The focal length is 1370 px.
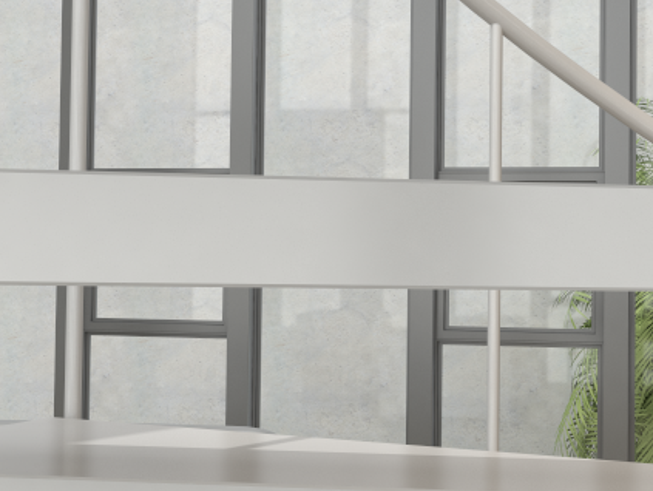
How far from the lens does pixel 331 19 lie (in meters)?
6.80

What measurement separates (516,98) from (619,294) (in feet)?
3.49

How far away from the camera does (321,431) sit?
6778 mm

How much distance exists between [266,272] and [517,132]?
5.95 meters

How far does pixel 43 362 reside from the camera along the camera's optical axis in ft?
23.4

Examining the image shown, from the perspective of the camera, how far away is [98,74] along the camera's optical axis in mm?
7081

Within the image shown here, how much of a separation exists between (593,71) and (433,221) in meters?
5.93

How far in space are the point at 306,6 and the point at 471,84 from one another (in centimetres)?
93

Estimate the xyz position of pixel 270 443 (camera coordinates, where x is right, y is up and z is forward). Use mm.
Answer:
(-47, -168, 1165)

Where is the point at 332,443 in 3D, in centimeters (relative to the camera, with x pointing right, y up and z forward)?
(1, -17, 117)

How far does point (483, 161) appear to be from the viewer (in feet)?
21.7

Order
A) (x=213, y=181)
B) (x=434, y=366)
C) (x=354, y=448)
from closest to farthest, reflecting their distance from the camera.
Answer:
(x=213, y=181)
(x=354, y=448)
(x=434, y=366)

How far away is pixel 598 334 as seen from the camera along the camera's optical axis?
644 cm

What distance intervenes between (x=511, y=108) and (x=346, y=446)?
5568 millimetres

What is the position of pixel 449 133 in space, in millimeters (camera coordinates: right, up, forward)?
(601, 545, 6654)

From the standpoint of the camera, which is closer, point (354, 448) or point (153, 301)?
point (354, 448)

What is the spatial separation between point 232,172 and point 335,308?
846mm

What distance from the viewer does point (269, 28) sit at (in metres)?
6.87

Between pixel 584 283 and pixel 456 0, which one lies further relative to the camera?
pixel 456 0

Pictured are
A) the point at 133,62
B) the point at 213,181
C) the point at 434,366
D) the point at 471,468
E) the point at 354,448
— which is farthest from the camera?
the point at 133,62

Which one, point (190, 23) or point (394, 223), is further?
point (190, 23)

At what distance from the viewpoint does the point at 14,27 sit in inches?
283

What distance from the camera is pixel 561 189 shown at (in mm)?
762
